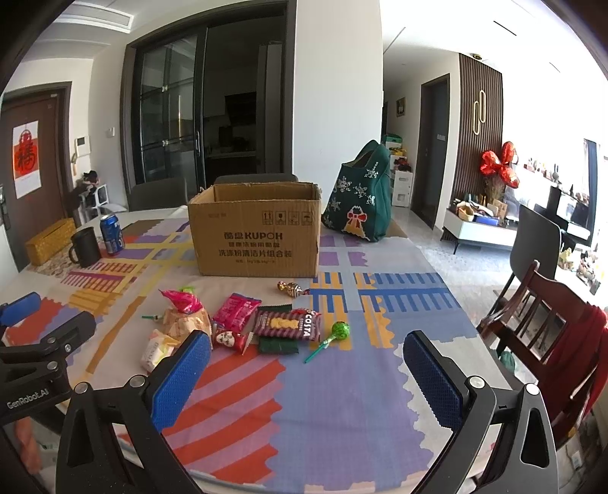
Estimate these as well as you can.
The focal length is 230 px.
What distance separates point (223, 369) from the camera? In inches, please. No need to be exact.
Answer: 10 inches.
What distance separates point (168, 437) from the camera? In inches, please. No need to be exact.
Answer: 6 inches.
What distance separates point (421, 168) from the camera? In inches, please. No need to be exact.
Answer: 124 inches.
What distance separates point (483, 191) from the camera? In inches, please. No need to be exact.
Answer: 82 inches.
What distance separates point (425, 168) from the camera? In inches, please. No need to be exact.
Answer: 123 inches.
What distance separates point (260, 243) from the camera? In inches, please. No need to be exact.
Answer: 15 inches.
